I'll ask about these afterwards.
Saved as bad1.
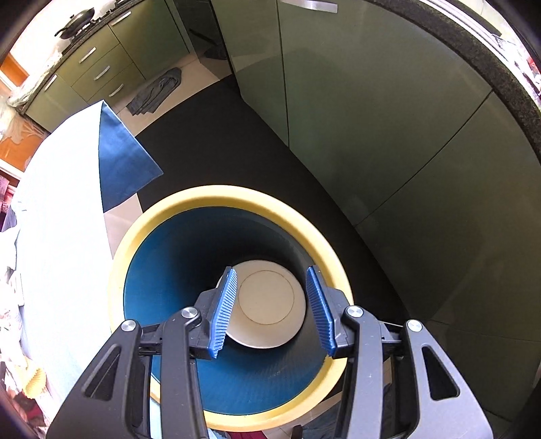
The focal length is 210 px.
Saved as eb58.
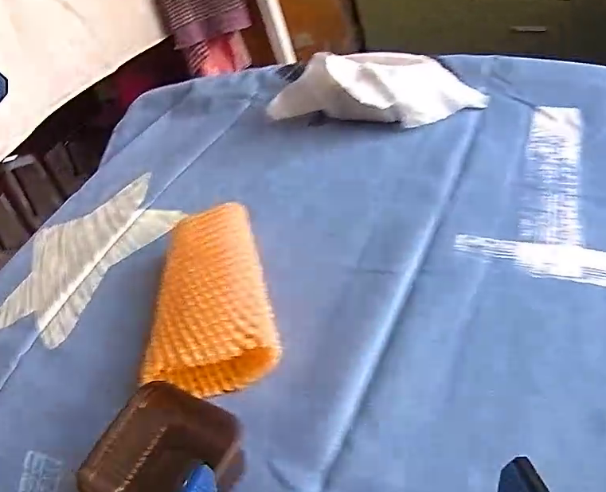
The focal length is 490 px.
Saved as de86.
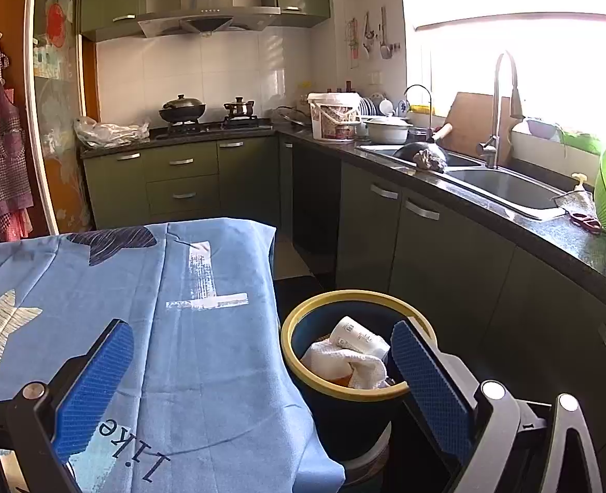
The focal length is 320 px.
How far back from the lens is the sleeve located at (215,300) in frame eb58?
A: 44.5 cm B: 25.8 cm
B: 25.8 cm
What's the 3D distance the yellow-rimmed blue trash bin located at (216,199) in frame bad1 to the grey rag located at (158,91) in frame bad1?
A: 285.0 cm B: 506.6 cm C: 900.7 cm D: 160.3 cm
D: 160.3 cm
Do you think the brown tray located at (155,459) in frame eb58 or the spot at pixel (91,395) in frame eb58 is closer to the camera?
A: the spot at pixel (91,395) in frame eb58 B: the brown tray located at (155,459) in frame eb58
B: the brown tray located at (155,459) in frame eb58
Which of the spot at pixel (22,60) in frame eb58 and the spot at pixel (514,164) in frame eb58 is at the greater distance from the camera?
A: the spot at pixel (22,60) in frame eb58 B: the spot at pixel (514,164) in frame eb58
A: the spot at pixel (22,60) in frame eb58
